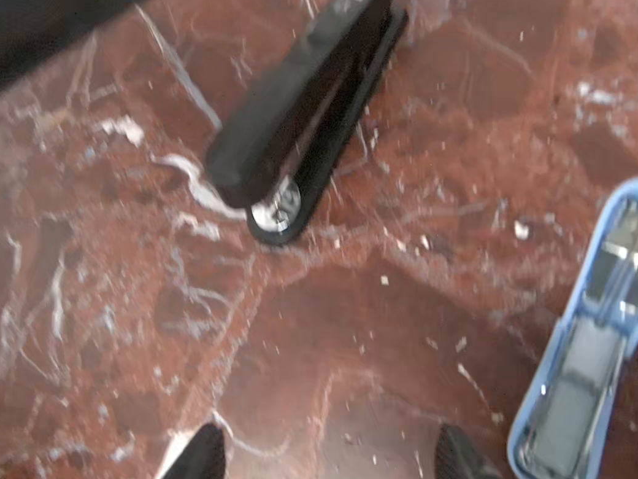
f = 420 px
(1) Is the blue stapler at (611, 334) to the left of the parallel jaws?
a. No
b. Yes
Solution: a. No
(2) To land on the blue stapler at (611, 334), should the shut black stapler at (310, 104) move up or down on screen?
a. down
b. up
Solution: a. down
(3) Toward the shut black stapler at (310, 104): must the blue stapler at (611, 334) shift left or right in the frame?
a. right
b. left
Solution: b. left
